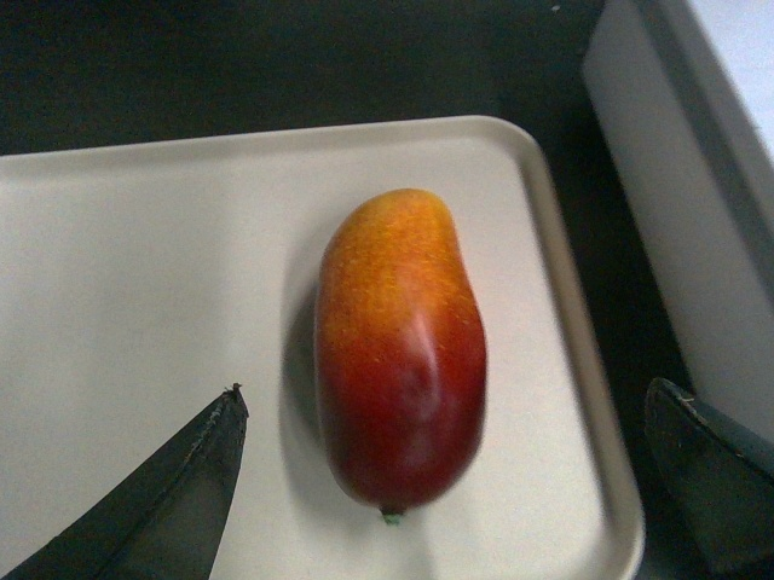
**How long is the mango in actual size?
[A] 18.8 cm [B] 11.3 cm**
[B]

**How wide should I open the fingers to get around the mango?
[A] 5.5 cm [B] 12.1 cm [C] 8.1 cm [D] 3.7 cm**
[A]

